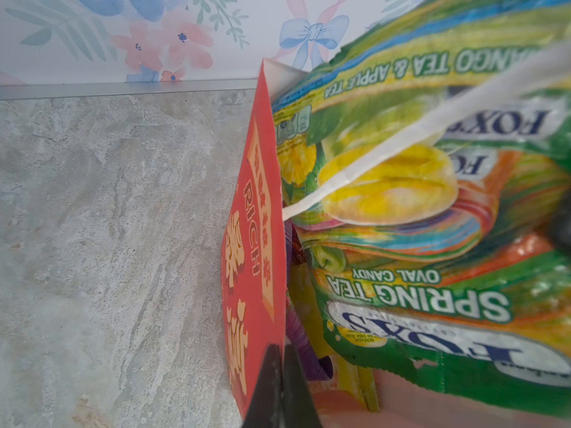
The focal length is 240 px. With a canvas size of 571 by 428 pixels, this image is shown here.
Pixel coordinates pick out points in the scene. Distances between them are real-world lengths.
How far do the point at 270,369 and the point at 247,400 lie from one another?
0.249 feet

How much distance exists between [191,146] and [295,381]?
380 mm

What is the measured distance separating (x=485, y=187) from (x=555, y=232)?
0.019 m

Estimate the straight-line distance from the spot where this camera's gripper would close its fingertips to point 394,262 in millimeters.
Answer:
58

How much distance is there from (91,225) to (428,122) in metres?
0.376

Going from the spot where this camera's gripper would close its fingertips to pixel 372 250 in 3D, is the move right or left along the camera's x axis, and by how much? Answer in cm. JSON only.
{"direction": "right", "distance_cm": 3.9}

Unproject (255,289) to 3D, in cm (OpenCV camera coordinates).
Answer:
(-1.5, 3.6, 12.2)

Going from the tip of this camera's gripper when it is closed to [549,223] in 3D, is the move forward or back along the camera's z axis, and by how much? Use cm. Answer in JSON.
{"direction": "back", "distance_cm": 2.9}

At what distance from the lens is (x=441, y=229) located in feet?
0.256

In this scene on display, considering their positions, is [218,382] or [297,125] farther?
[218,382]

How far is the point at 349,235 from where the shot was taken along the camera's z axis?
10.8 cm

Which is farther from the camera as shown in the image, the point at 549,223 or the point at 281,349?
the point at 281,349

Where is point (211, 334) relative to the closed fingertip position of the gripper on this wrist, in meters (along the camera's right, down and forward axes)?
(-0.094, 0.092, 0.213)

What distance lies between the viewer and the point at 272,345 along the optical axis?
3.51 inches

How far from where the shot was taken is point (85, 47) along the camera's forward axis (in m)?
0.343

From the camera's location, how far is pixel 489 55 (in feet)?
0.208

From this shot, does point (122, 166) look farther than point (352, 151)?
Yes

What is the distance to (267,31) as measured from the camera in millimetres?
425

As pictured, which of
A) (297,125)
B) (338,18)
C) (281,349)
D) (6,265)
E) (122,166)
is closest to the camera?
(281,349)

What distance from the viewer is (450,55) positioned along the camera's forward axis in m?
0.069

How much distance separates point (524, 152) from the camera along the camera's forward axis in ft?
0.207

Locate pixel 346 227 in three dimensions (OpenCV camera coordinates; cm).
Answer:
(2.8, 0.6, 10.8)

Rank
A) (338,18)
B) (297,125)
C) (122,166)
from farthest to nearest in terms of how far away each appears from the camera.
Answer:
(338,18), (122,166), (297,125)

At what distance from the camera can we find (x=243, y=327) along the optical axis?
145 mm

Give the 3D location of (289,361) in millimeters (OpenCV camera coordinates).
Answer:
(1, 47, 80)

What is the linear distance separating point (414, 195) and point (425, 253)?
20 mm

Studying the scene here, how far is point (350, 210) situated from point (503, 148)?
0.171ft
